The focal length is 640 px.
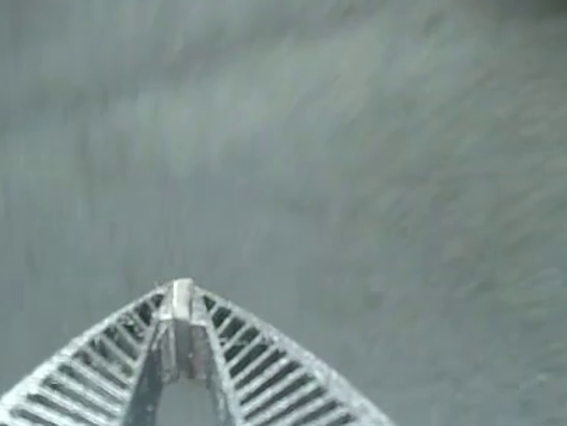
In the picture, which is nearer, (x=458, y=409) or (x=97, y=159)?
(x=458, y=409)

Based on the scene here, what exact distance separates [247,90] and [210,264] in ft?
0.17

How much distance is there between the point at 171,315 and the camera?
4.47 inches

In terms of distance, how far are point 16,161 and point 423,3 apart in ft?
0.45

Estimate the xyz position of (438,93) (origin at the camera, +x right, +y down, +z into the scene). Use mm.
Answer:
(42, -32, 174)

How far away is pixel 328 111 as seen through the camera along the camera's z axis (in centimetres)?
18.2

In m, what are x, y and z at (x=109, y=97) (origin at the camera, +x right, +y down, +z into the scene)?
(-0.056, -0.038, 0.203)

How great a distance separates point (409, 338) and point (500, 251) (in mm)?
31

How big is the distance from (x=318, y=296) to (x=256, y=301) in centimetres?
1.7

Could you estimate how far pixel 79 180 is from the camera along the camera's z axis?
0.20 metres

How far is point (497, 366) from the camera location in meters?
0.16

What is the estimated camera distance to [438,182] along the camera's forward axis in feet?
0.56

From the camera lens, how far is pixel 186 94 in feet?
0.64

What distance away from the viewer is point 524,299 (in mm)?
159

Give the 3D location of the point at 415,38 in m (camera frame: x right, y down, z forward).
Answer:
(0.037, -0.049, 0.179)

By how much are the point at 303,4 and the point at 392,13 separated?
0.03 metres

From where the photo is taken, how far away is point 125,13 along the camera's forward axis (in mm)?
207

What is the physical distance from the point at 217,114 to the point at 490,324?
95 millimetres

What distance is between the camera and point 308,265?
0.17m
